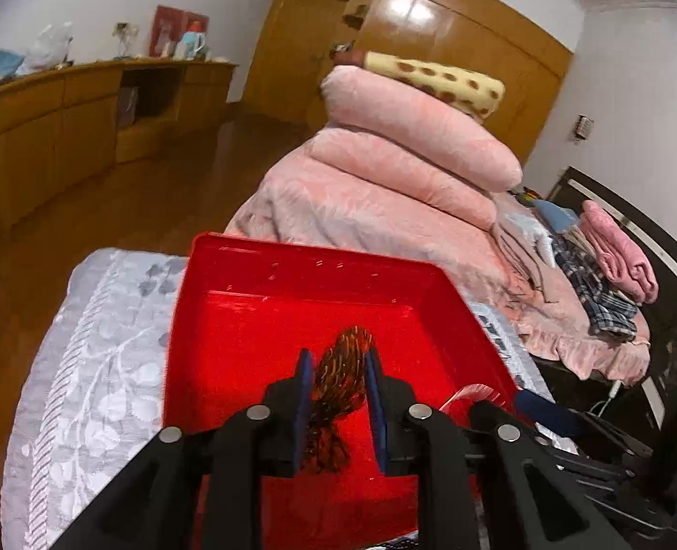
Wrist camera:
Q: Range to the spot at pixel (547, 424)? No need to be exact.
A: approx. 14 cm
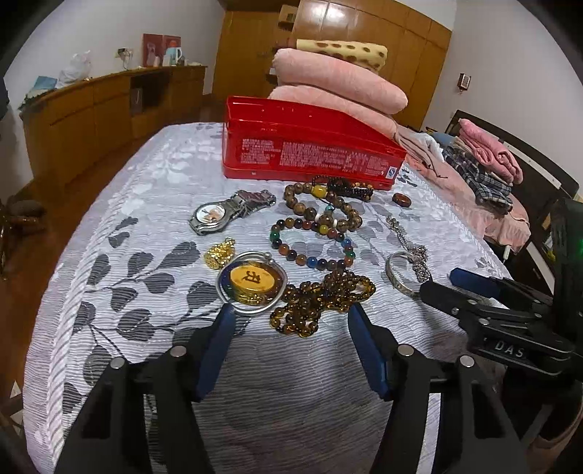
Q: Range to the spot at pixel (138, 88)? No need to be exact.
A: approx. 113 cm
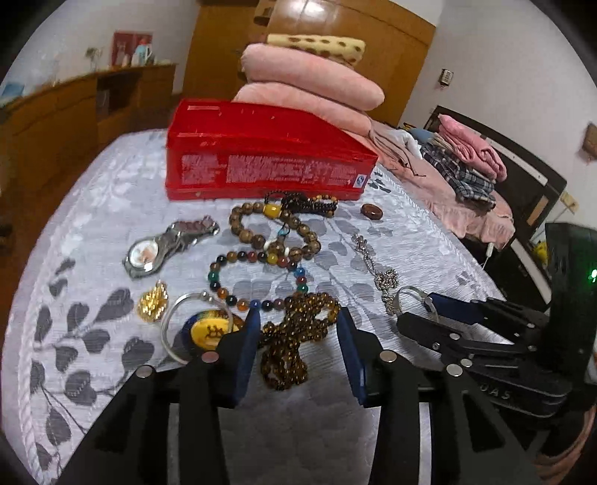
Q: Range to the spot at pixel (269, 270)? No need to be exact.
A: approx. 17 cm
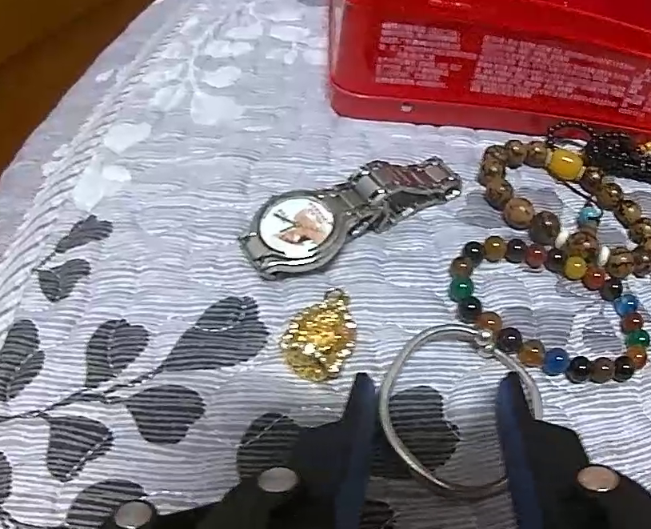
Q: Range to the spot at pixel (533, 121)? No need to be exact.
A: approx. 21 cm
